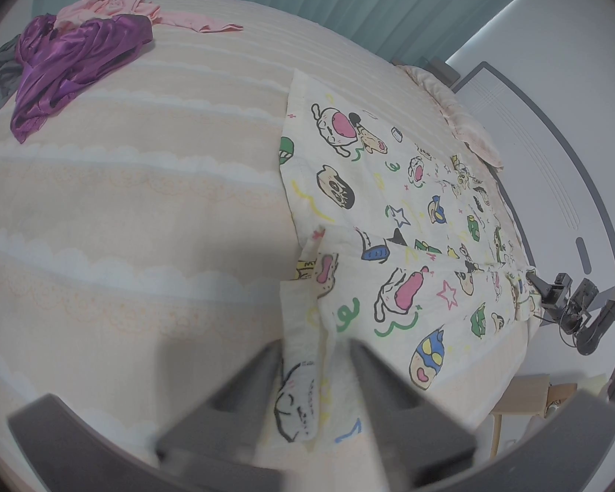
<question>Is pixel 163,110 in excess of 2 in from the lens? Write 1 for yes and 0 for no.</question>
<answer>1</answer>
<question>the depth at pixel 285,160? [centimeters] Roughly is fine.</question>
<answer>14 cm</answer>
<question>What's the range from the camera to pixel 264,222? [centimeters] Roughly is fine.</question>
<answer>12 cm</answer>
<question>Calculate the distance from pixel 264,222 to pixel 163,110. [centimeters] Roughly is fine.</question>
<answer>14 cm</answer>
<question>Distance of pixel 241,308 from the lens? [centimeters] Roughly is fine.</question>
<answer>9 cm</answer>
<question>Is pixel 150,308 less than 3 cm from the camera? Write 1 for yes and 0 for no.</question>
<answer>0</answer>
